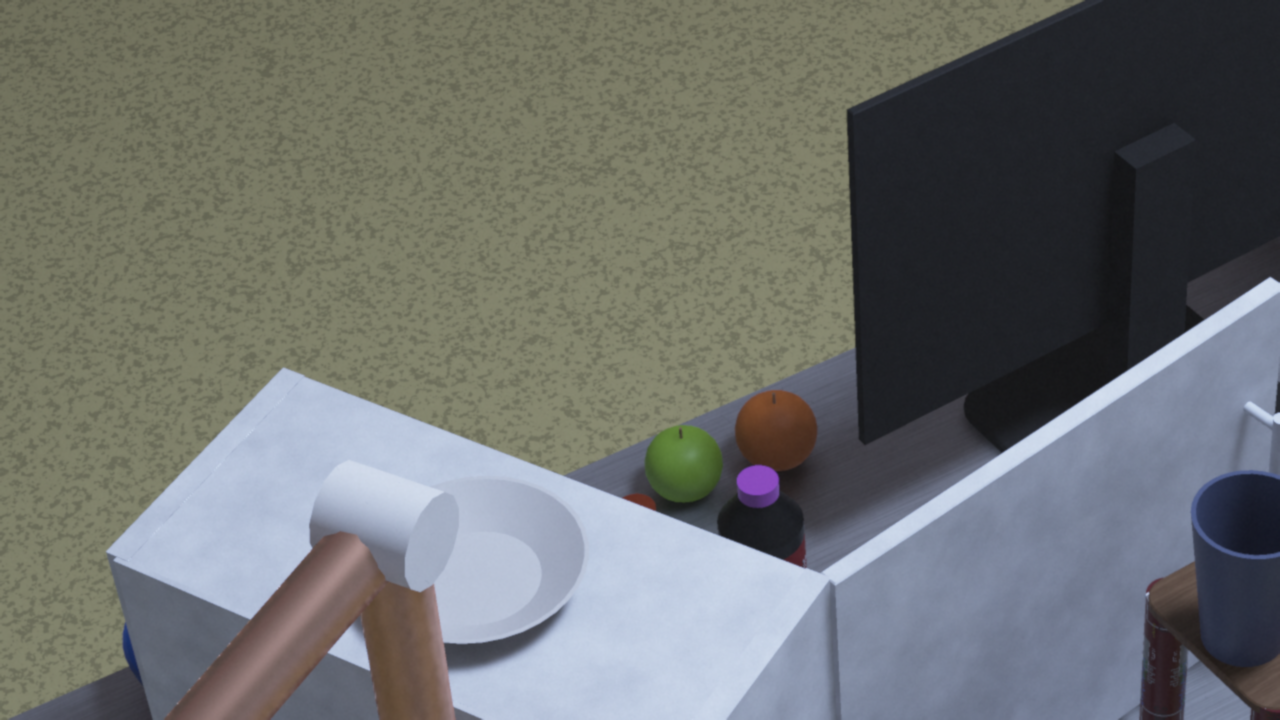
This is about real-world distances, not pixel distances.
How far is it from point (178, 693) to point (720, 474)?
54.2cm

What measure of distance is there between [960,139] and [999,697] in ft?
1.266

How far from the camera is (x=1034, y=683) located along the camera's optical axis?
2095 millimetres

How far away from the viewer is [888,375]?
7.348ft

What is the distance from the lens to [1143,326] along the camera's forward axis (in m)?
2.330

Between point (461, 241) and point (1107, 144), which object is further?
point (461, 241)

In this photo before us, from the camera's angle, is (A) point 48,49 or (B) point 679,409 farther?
(A) point 48,49

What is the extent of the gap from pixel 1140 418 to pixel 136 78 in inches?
105.12

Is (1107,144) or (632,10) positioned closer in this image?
(1107,144)

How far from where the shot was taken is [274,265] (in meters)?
4.093

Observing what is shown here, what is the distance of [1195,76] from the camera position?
88.04 inches

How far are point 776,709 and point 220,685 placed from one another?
17.29 inches

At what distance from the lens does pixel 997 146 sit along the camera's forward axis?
85.05 inches

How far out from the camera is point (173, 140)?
430.7cm

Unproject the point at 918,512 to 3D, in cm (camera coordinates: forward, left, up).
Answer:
(191.1, -17.3, -9.5)

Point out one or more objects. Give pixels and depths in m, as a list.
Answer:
- monitor (1056,206): 2.234 m
- plate (508,558): 1.903 m

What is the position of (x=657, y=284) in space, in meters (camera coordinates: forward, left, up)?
(4.007, -0.023, 0.098)

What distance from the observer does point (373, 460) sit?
1982 mm
